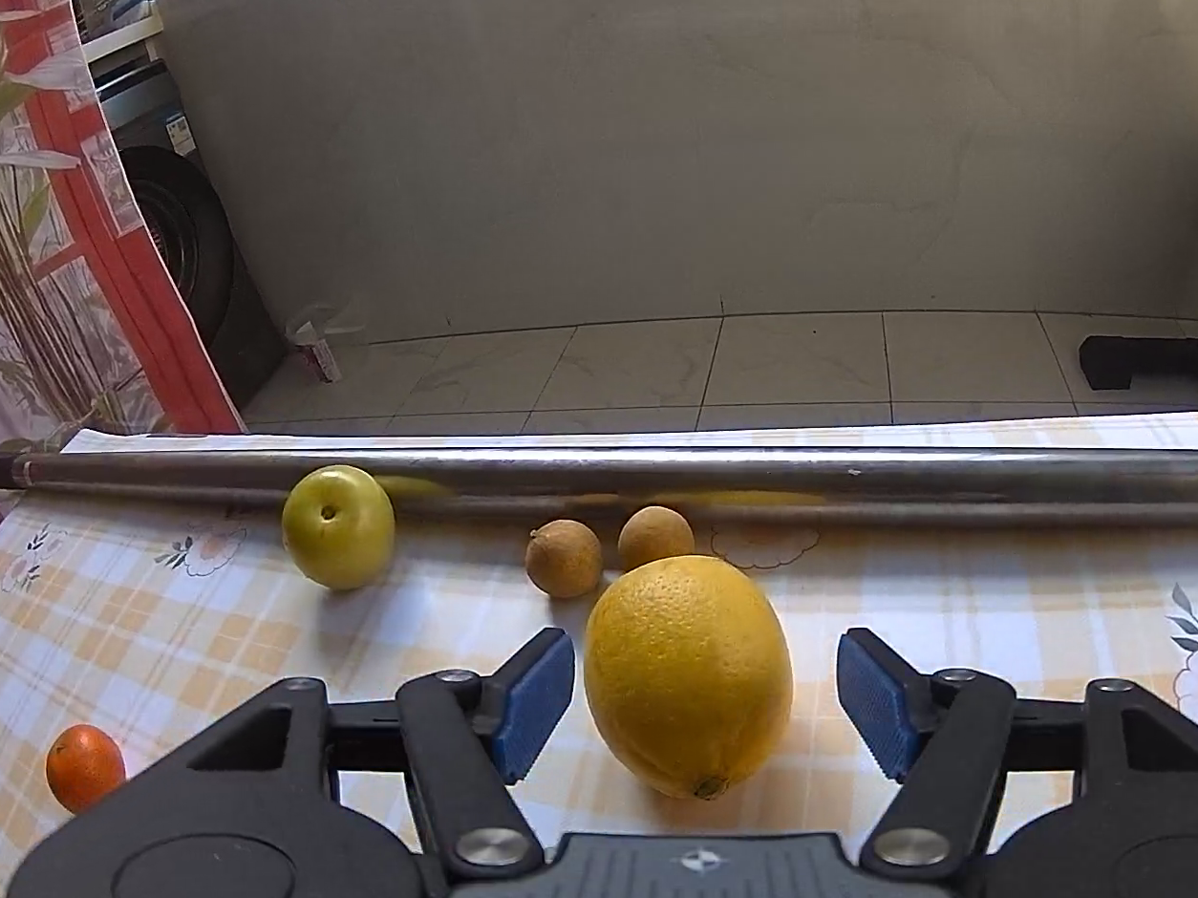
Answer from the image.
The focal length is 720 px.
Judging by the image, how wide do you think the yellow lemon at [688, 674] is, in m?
0.052m
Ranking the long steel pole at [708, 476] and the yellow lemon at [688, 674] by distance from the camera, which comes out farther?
the long steel pole
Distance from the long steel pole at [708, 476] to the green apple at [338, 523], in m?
0.137m
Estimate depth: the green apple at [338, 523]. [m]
0.238m
